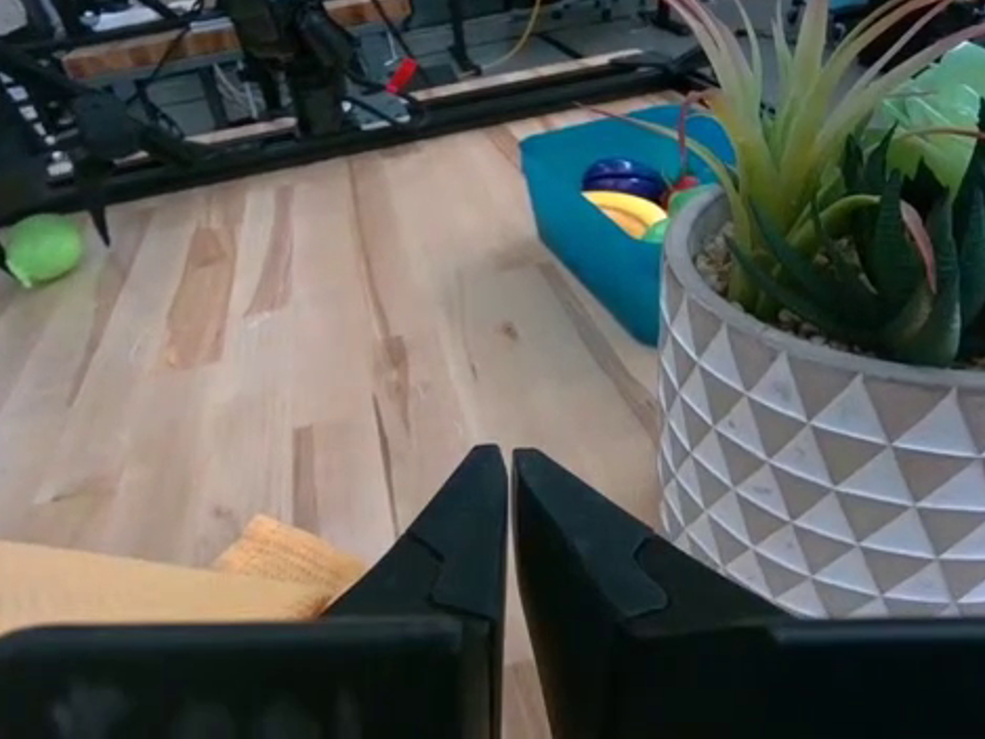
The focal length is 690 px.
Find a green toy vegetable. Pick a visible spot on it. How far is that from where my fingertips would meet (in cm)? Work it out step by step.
Where the fingertips would meet: pixel (524, 474), depth ~ 10.9 cm
Green toy vegetable: pixel (45, 248), depth ~ 54.5 cm
Forward = object depth - fingertip depth = 54.5 - 10.9 = 43.6 cm
Right of the fingertips ~ -34.1 cm
Down from the fingertips ~ -10.6 cm
Straight-line distance = sqrt(forward**2 + right**2 + down**2) = sqrt(43.6**2 + (-34.1)**2 + (-10.6)**2) = 56.4 cm
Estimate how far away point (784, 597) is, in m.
0.20
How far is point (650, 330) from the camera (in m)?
0.36
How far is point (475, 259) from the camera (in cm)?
48.3
